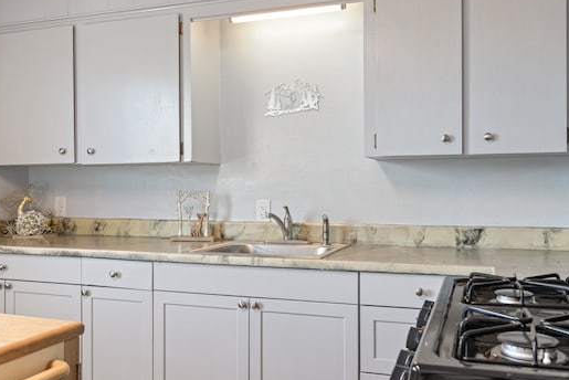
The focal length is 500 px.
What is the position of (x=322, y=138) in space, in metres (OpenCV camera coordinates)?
(0.20, -0.27, 2.65)

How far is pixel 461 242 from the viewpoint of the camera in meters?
2.39

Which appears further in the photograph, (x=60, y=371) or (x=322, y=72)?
(x=322, y=72)

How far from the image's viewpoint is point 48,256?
94.6 inches

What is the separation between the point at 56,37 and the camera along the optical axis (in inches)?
109

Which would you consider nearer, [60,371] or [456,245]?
[60,371]

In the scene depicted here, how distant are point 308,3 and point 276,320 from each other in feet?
4.68

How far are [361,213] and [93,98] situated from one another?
1548mm

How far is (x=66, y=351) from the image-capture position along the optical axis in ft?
3.72

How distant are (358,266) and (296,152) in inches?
37.4

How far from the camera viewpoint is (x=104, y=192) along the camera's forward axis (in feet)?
10.1

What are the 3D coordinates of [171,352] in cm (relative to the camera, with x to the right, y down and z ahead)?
(-48, 70, 217)

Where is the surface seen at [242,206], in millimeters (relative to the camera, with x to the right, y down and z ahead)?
(-232, 89, 2794)

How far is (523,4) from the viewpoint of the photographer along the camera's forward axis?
6.61 feet

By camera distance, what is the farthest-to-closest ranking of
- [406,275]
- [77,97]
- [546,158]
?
[77,97], [546,158], [406,275]

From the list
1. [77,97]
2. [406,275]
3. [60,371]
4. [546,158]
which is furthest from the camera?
[77,97]

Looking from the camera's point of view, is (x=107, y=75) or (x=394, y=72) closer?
(x=394, y=72)

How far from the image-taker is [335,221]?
2.62 meters

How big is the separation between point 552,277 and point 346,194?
129 centimetres

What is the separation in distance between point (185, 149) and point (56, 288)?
895mm

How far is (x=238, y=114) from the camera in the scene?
9.17ft

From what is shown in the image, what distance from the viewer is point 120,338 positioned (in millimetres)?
2265

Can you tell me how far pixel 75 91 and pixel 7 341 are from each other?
2.03 meters
